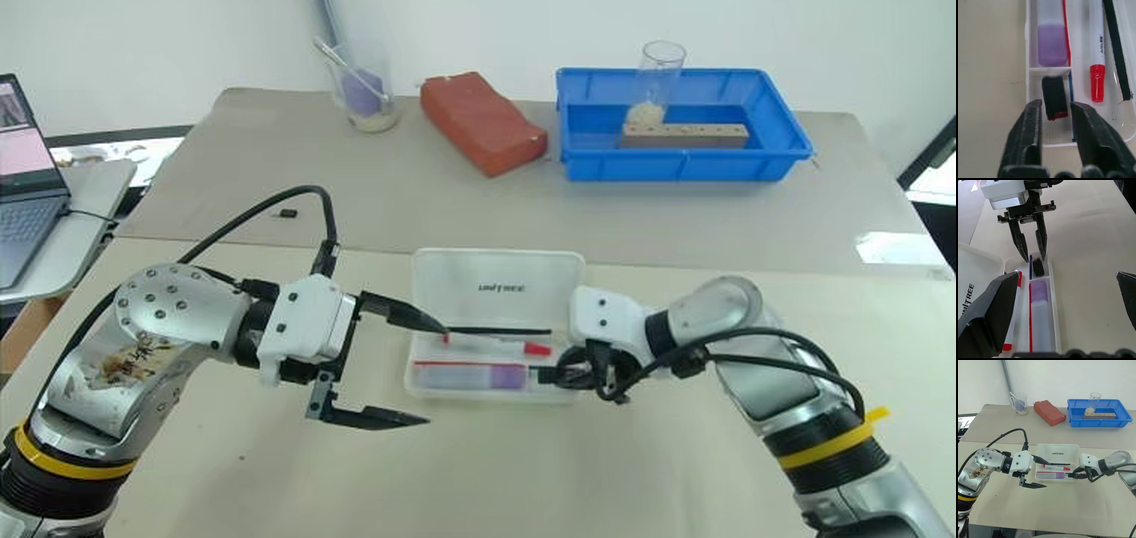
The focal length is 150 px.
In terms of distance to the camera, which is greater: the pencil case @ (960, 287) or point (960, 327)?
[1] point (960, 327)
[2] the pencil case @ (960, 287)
[2]
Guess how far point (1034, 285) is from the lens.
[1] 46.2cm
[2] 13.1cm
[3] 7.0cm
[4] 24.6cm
[4]
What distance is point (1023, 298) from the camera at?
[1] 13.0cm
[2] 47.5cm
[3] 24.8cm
[3]
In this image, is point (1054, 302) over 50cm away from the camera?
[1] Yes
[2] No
[2]
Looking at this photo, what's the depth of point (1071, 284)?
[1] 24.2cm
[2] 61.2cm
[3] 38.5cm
[1]
